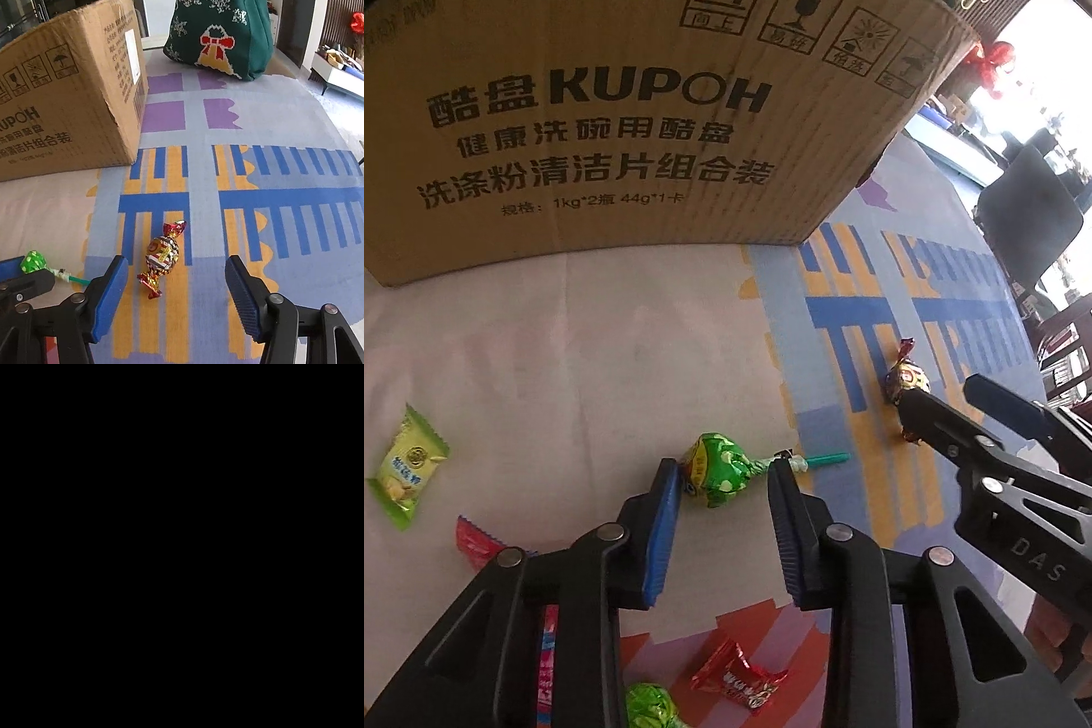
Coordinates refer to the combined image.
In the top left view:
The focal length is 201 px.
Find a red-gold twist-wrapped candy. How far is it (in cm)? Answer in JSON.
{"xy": [162, 253], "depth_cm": 13.2}
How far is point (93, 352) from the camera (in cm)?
11.4
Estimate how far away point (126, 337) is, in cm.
12.1
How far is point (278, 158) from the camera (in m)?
0.18
